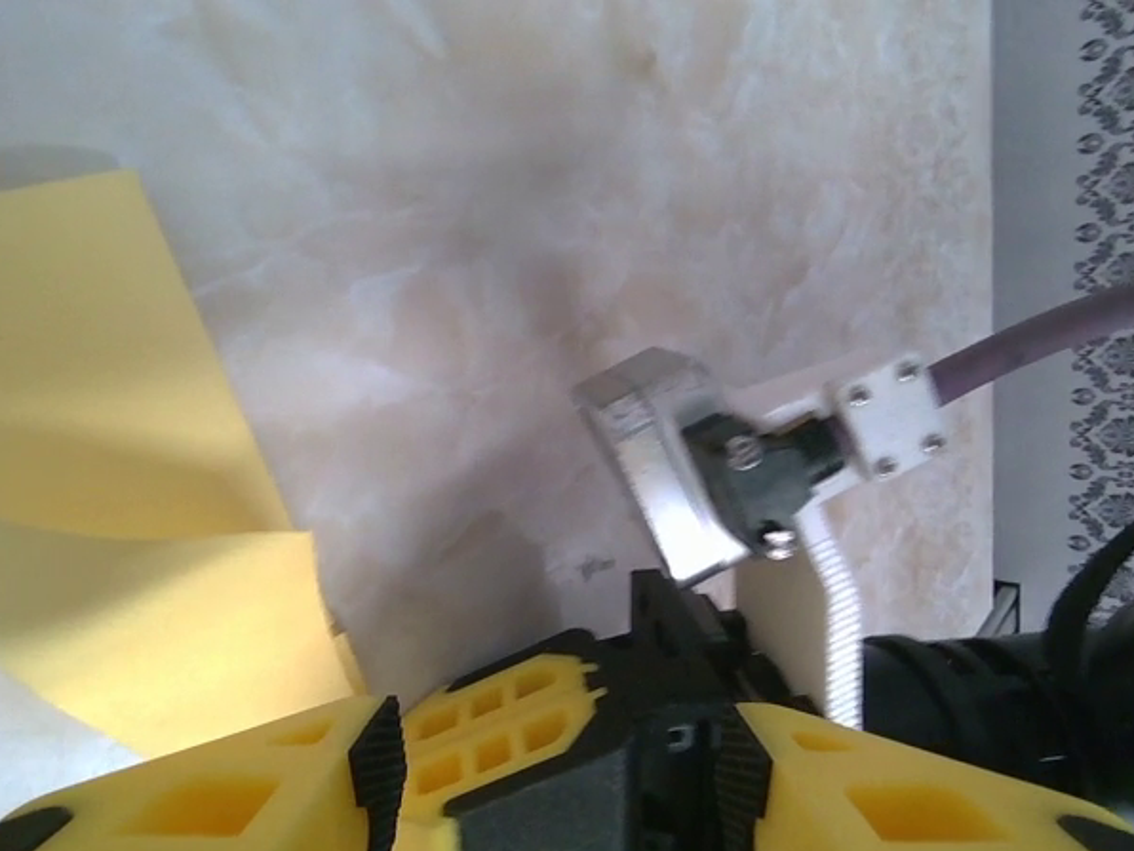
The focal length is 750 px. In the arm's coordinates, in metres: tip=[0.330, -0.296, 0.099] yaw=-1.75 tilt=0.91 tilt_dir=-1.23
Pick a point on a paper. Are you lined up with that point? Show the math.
Paper: at (139, 572)
Going straight down, the gripper lands at: (250, 616)
Gap right in the picture ≈ -0.021 m
Gap up in the picture ≈ 0.013 m
Picture right, in the arm's axes = (cos(yaw), sin(yaw)) = (cos(-1.75), sin(-1.75)) = (-0.178, -0.984)
Picture up, in the arm's axes = (-sin(yaw), cos(yaw)) = (0.984, -0.178)
Move = gap right · picture right + gap up · picture up = -0.021 · (-0.178, -0.984) + 0.013 · (0.984, -0.178) = (0.017, 0.018) m
New position = tip + move = (0.330, -0.296) + (0.017, 0.018) = (0.347, -0.278) m
Length of the move = √(0.017² + 0.018²) = 0.025 m
Lined up (within 0.02 m)? 0.025 ≥ 0.02, so no
